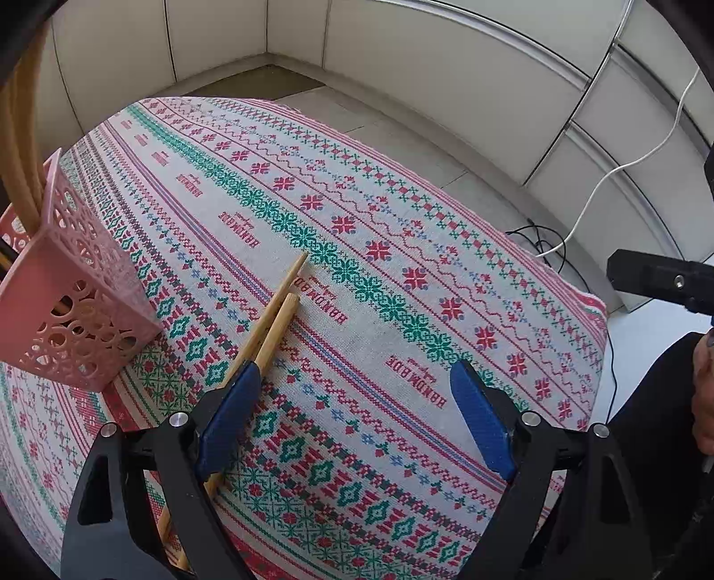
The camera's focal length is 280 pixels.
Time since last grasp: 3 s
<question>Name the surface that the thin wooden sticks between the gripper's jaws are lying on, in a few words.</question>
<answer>A table with a patterned cloth</answer>
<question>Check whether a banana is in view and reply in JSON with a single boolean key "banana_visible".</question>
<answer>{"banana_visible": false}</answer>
<question>camera to the point at 129,261 distance pls
A rough figure will do.</question>
<answer>About 13 centimeters.</answer>
<question>Which one is closer to the lens, the point at 197,224 or the point at 522,419, in this image?</question>
<answer>That's the point at 522,419.</answer>
<question>Please report the distance between the lens and the patterned tablecloth @ 401,277. A rough figure will do.</question>
<answer>The depth is 16 centimeters.</answer>
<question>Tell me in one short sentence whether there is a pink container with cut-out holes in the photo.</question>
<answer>Yes, there is a pink container with cut-out holes on the left.</answer>
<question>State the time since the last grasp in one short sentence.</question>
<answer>The time since the last grasp is 3 s.</answer>
